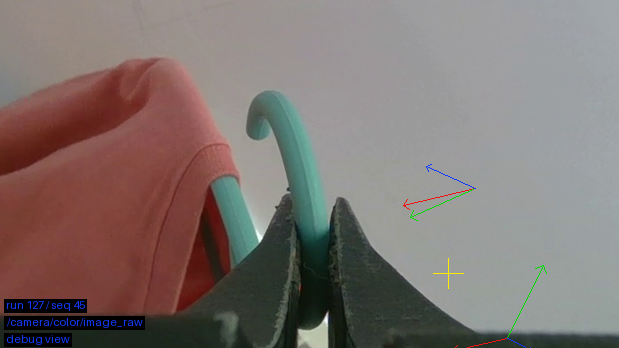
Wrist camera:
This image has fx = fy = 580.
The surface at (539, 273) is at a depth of 24.2 in.
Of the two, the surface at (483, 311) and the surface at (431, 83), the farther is the surface at (483, 311).
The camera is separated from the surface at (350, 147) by 24.0 in.
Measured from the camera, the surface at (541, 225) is 23.3 in away.
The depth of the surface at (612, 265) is 23.2 in.
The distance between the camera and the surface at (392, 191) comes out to 24.4 in.
